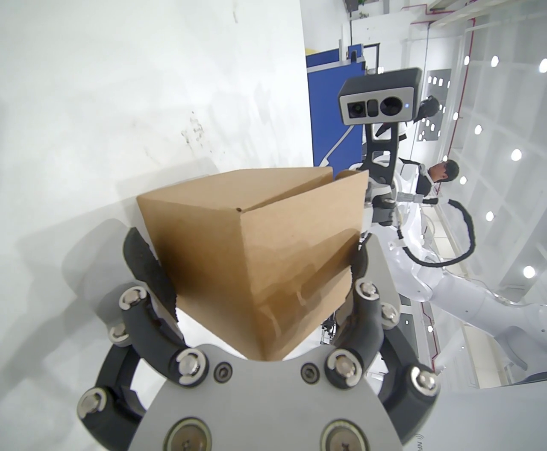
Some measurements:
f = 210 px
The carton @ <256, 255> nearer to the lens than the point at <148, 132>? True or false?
true

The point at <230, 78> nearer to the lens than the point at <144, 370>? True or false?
false

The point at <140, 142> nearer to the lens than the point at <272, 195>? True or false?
false

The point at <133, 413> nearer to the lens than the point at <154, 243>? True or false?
true

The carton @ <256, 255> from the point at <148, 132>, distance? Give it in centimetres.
approx. 10.0 cm

